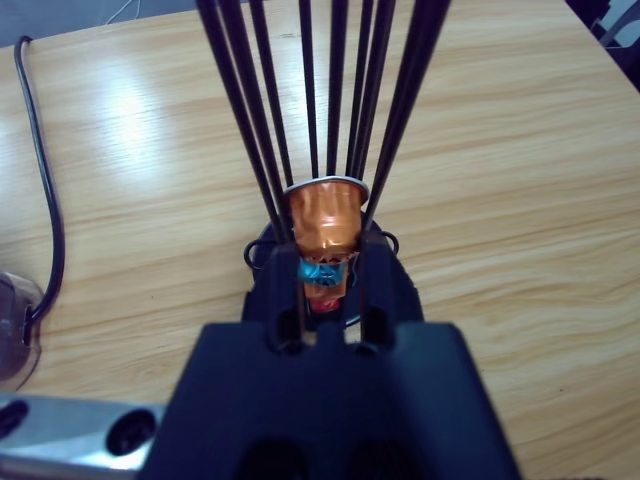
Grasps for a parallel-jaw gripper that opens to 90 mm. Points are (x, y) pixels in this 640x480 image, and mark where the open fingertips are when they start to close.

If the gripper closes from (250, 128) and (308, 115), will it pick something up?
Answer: Yes

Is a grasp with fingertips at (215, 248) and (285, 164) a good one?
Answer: No

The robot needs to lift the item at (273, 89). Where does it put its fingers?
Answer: [[245, 123], [308, 114]]

